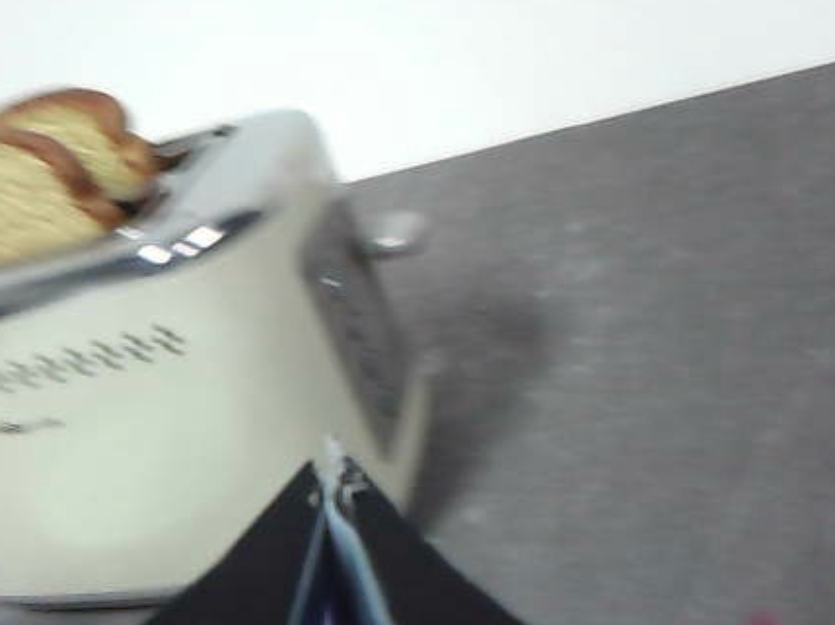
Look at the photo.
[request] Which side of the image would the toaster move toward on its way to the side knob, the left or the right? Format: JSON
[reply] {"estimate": "right"}
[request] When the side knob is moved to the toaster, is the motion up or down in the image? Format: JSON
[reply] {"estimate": "down"}
